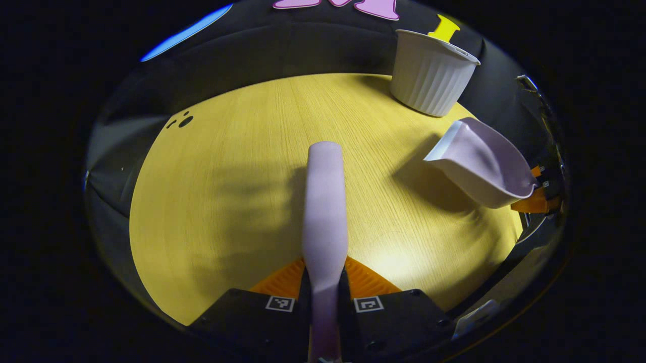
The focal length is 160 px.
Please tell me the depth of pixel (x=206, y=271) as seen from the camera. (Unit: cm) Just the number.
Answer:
14.3
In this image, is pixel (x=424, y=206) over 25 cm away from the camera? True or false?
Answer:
False
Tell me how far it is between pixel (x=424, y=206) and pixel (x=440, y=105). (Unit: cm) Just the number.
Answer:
29.4
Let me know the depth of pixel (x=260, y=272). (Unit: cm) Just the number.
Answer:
15.2
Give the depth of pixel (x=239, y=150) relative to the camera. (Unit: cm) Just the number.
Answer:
23.8
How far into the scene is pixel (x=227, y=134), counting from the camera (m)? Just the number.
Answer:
0.260
